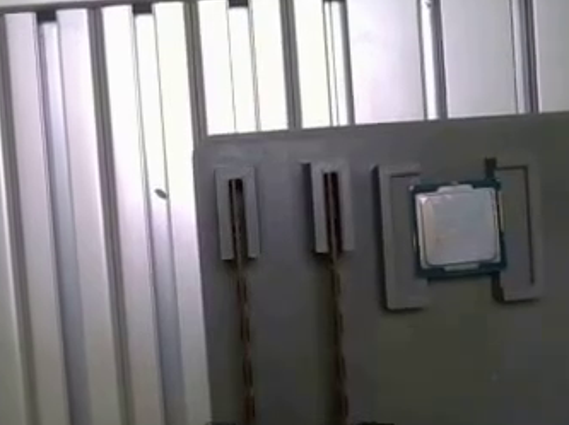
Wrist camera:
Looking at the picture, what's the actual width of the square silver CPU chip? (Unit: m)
0.034
